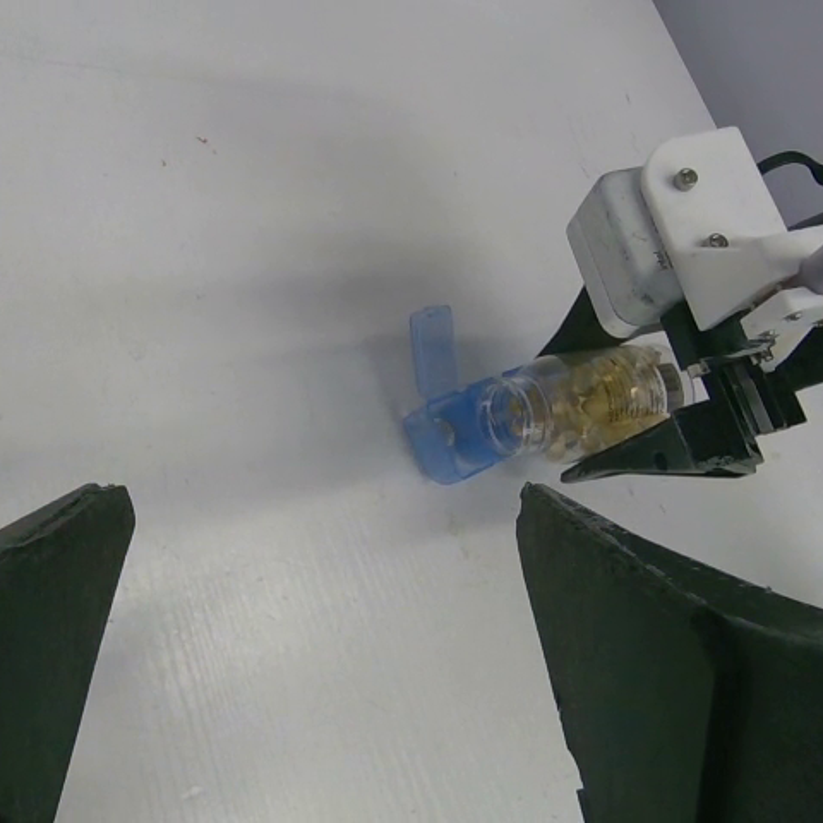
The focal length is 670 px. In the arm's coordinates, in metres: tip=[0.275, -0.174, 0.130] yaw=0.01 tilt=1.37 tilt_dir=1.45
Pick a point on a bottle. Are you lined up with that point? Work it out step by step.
Bottle: pixel (566, 407)
Where the gripper would land if lowered straight down: (155, 588)
Error right in the image ≈ 0.153 m
Error up in the image ≈ 0.084 m
Image right, in the arm's axes = (cos(yaw), sin(yaw)) = (cos(0.01), sin(0.01)) = (1.000, 0.010)
Image up, in the arm's axes = (-sin(yaw), cos(yaw)) = (-0.010, 1.000)
Move = error right * image right + error up * image up = 0.153 * (1.000, 0.010) + 0.084 * (-0.010, 1.000) = (0.152, 0.086) m
Goal = tip + move = (0.275, -0.174) + (0.152, 0.086) = (0.427, -0.088) m
Distance to move = sqrt(0.152^2 + 0.086^2) = 0.175 m
Lined up (within 0.02 m)? 0.175 >= 0.02, so no
